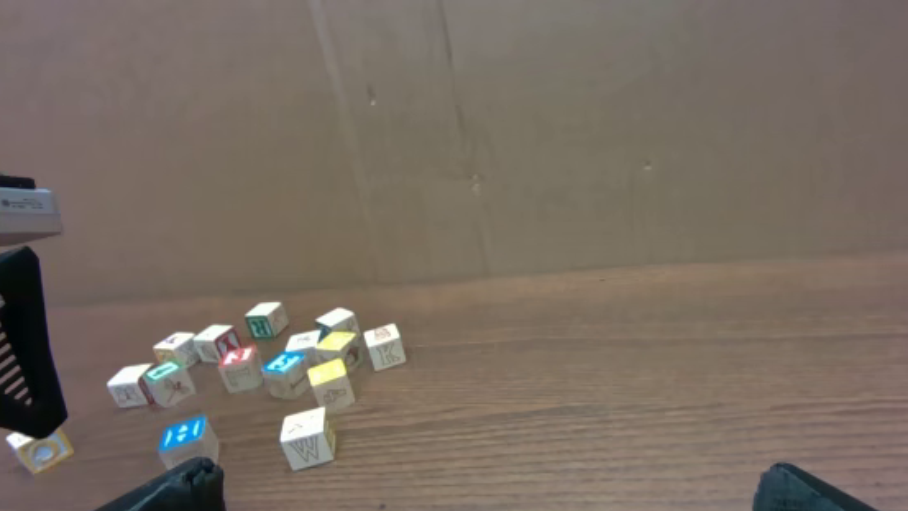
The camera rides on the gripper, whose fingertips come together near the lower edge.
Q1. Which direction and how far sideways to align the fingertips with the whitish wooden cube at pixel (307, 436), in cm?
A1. left by 14.1

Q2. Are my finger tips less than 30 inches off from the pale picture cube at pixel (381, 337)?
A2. Yes.

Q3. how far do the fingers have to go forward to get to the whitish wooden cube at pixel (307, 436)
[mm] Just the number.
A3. 230

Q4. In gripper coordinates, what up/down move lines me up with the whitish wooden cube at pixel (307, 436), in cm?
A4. down by 17.9

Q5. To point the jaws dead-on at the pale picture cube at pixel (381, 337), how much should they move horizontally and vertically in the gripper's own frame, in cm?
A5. left by 11.5, then down by 17.1

